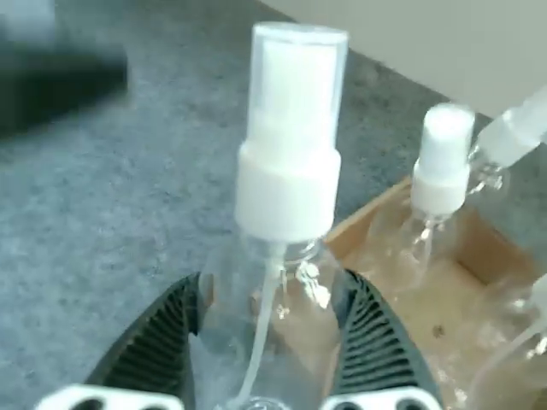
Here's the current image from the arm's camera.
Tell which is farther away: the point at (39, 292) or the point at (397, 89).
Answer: The more distant is the point at (397, 89).
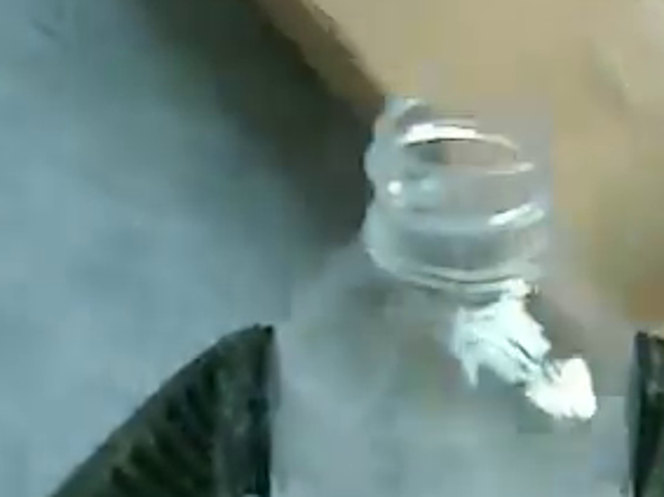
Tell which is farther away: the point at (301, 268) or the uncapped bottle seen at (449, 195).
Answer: The more distant is the point at (301, 268).
